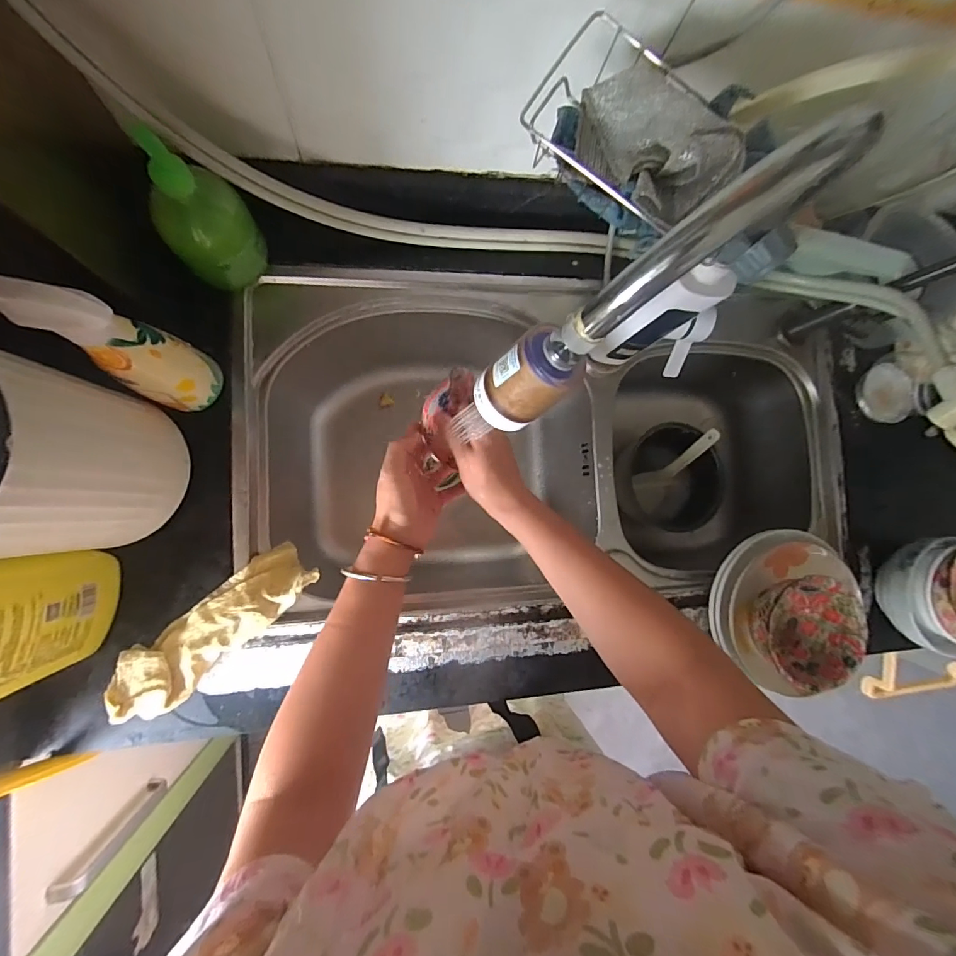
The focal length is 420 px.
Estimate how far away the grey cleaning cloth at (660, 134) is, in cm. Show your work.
Endpoints: (590, 86), (711, 195)
Actual size ≈ 11.7 cm
Apparent size = √((711 - 590)² + (195 - 86)²) = 163 px
Distance from the camera = focal length · actual size / apparent size = 420 · 11.7 / 163 = 30.1 cm
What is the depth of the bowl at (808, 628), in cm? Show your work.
Endpoints: (808, 575), (808, 696)
Actual size ≈ 13.7 cm
Apparent size = 696 - 575 = 121 px
Distance from the camera = focal length · actual size / apparent size = 420 · 13.7 / 121 = 47.6 cm
